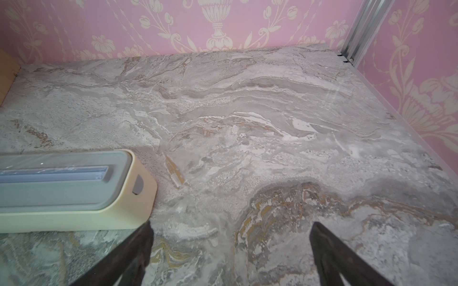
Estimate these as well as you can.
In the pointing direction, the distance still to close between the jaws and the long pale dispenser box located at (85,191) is 3.3 cm.
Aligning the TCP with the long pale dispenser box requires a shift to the left.
